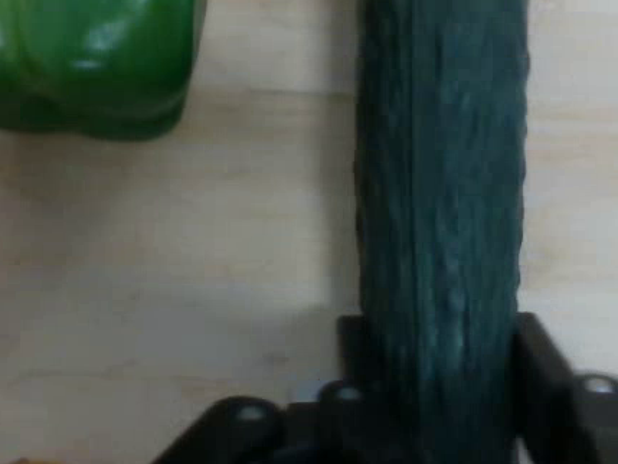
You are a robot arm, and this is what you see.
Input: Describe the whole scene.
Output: A long dark green cucumber with a bumpy skin runs from the top of the view down between black gripper fingers. A shiny green bell pepper is partly visible in the upper left corner. Both are on a pale surface that looks like wood.
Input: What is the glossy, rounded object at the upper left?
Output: A green bell pepper.
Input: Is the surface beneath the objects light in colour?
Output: Yes, the surface is a pale, wood-like colour.
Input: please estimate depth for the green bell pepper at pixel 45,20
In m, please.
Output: 0.163 m
